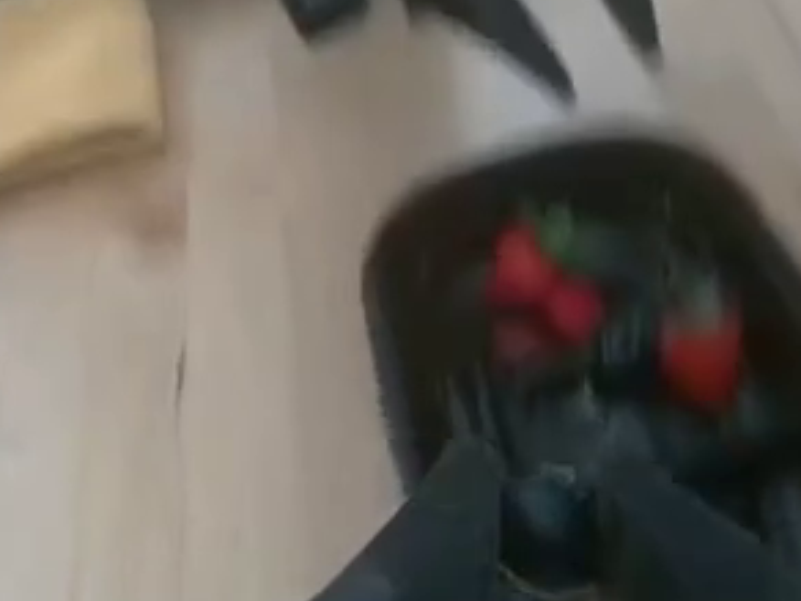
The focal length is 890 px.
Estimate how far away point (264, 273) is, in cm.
41.1
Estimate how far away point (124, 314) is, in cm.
40.7
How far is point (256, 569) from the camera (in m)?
0.335
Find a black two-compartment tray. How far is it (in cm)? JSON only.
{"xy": [637, 182], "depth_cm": 35.3}
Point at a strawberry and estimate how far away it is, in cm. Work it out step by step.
Location: (522, 270)
Endpoints: (522, 226), (522, 305)
Size in the image = 305 - 226 = 79 px
Actual size ≈ 3.3 cm
Depth = focal length · actual size / size in the image = 890 · 3.3 / 79 = 37.2 cm
